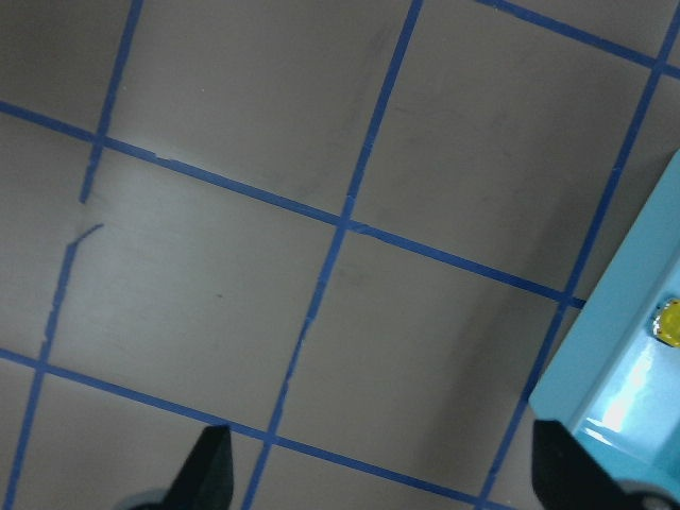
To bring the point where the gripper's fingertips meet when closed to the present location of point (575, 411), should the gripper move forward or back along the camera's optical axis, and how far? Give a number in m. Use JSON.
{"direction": "forward", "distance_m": 0.265}

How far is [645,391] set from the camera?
0.514 meters

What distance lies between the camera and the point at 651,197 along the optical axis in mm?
481

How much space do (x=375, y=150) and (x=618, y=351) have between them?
27.5 centimetres

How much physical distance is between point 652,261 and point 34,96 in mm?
585

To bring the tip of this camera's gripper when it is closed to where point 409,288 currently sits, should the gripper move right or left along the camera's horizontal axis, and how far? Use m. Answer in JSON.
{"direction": "right", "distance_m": 0.056}

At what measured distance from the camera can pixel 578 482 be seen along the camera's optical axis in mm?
116

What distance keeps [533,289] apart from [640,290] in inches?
3.84

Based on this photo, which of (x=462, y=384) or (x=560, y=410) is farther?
(x=462, y=384)

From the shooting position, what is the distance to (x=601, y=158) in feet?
1.572

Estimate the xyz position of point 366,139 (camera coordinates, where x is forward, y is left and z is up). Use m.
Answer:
(0.475, -0.023, 0.111)

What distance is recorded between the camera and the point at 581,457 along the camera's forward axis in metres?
0.120

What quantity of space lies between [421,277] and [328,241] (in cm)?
10.0

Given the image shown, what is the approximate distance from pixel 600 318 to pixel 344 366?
249 millimetres

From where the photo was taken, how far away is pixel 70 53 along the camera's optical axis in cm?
46.2

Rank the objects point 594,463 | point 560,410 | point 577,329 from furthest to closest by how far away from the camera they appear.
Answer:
point 577,329 > point 560,410 > point 594,463

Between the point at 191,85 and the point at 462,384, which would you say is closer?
the point at 191,85

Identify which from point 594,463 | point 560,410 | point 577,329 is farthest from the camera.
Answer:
point 577,329

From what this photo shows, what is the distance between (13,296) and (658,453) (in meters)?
0.691

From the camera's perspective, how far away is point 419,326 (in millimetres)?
503

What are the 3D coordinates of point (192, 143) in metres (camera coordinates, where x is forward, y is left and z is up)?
(0.475, 0.144, 0.107)

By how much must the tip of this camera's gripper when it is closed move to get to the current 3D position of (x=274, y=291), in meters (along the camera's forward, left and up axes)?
(0.337, 0.080, 0.021)

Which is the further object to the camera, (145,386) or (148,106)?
(145,386)

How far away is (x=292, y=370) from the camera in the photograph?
1.671ft

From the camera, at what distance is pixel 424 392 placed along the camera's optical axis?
514 mm

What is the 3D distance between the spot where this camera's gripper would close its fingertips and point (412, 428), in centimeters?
38.6

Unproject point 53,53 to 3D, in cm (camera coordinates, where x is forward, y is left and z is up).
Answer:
(46.2, 27.1, 19.0)
